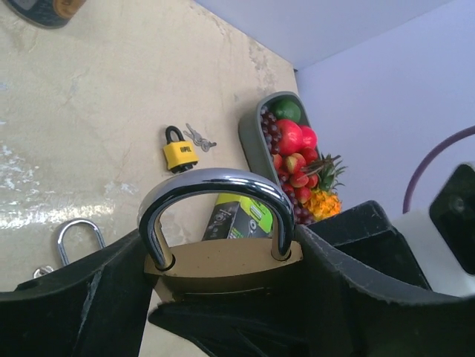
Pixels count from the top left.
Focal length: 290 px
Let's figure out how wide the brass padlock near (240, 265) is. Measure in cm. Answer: 5.3 centimetres
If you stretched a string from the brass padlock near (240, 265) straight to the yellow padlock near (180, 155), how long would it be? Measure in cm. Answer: 31.9 centimetres
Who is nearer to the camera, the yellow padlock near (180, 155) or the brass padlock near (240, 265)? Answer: the brass padlock
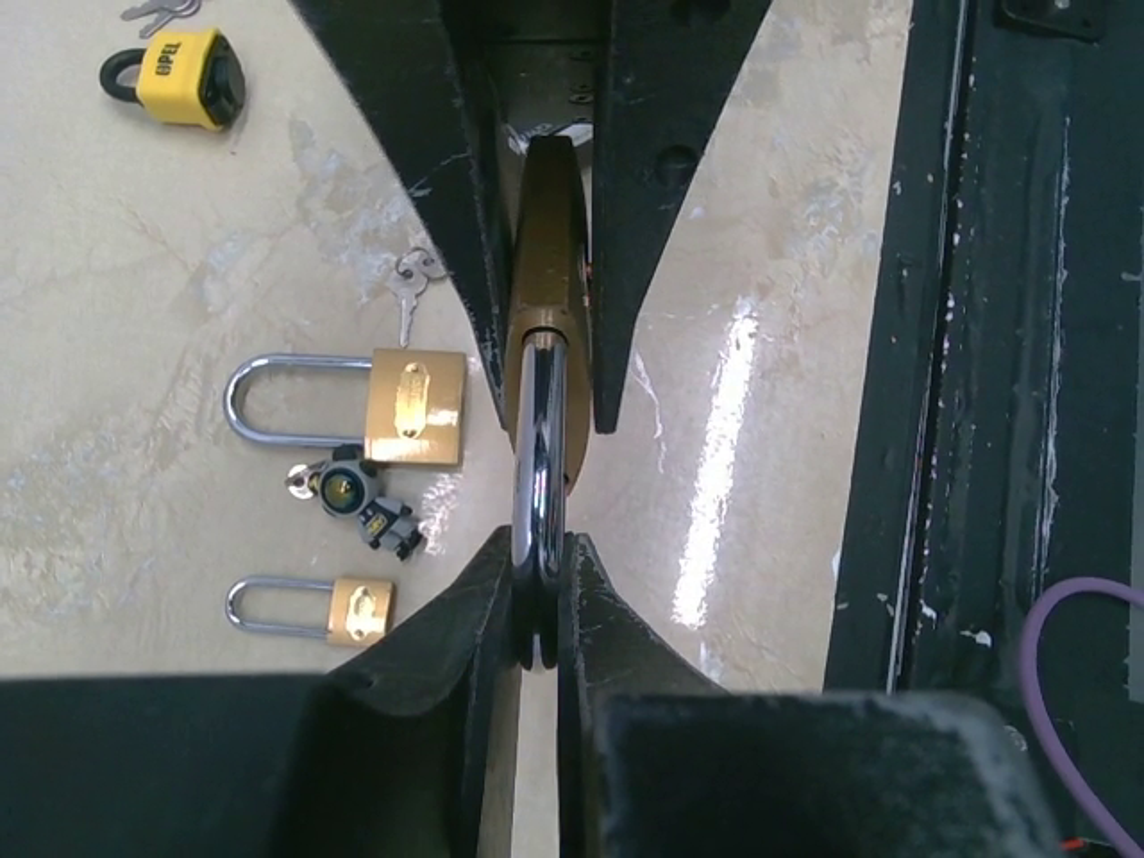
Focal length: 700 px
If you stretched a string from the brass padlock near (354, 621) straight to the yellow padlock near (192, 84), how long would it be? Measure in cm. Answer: 27.7 centimetres
